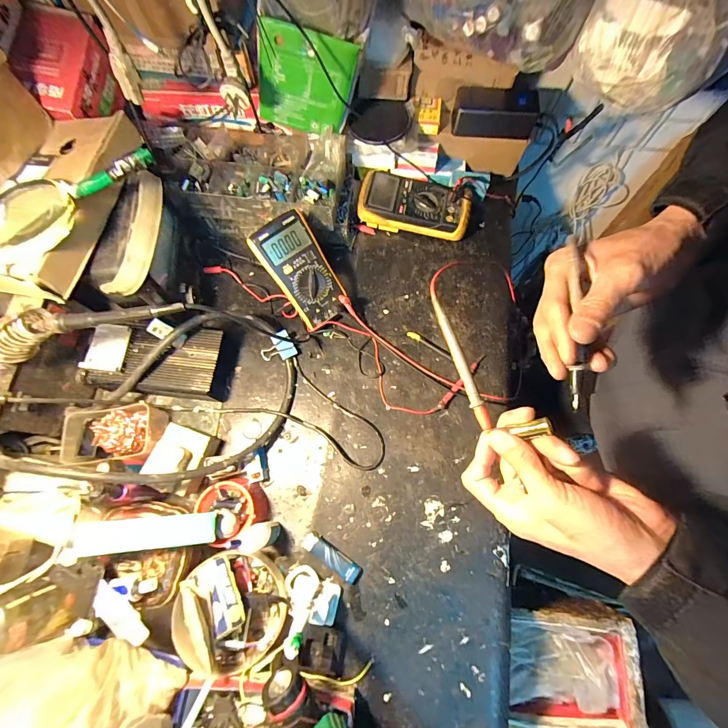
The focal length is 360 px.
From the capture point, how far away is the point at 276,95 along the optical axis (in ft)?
1.654

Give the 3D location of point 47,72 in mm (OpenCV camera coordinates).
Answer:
(-409, -377, 465)

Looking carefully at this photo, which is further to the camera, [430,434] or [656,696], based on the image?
[656,696]

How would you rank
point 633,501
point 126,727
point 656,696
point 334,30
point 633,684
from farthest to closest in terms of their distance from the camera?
point 656,696 > point 633,684 > point 334,30 > point 126,727 > point 633,501

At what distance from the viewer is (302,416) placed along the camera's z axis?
0.547 meters

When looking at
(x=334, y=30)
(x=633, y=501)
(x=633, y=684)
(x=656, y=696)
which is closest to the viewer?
(x=633, y=501)

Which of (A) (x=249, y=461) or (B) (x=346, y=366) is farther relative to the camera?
(B) (x=346, y=366)

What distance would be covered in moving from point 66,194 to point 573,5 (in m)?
0.586

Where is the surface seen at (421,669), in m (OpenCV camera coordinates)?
(0.071, 0.377, 0.442)

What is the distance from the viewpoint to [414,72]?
0.573 m

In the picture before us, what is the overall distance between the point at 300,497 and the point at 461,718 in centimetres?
32.3

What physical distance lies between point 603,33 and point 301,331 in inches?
20.46

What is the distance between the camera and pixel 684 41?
36.7 cm

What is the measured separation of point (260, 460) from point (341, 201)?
1.437ft

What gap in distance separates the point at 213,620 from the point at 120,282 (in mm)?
417

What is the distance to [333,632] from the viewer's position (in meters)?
0.454

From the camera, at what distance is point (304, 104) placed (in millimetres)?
520

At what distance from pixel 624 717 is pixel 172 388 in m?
0.758

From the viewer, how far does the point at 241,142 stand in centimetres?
61.9

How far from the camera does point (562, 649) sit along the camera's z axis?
0.513 metres

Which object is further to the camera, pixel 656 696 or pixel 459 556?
pixel 656 696

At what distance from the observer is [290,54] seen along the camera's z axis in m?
0.447

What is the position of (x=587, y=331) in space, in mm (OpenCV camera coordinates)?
(160, -23, 256)
